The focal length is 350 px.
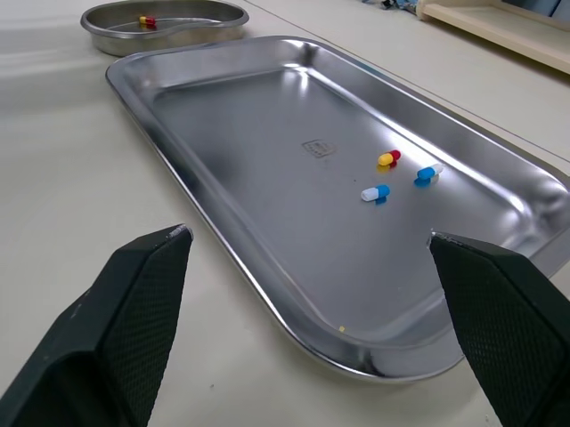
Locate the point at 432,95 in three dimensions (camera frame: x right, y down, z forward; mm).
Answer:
(147, -120, 343)

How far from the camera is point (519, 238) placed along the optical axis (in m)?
0.201

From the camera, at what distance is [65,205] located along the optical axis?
0.189 m

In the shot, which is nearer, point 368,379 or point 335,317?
point 368,379

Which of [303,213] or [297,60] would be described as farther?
[297,60]

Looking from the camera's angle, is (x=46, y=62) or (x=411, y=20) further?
(x=411, y=20)

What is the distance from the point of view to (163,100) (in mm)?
278

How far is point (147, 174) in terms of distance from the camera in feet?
0.700

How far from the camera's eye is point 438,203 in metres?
0.221

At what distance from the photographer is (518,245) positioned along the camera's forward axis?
19.5 centimetres

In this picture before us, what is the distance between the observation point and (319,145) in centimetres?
25.5

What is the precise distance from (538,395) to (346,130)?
0.774ft

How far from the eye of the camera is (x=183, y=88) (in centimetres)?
29.6

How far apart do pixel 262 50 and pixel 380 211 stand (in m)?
0.215

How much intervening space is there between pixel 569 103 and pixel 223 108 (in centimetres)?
36.1

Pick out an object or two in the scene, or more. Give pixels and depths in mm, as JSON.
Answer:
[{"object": "red-yellow capsule", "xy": [147, 20], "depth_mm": 392}]

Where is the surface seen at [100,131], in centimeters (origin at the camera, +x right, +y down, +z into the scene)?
(-12.9, -5.9, 24.1)
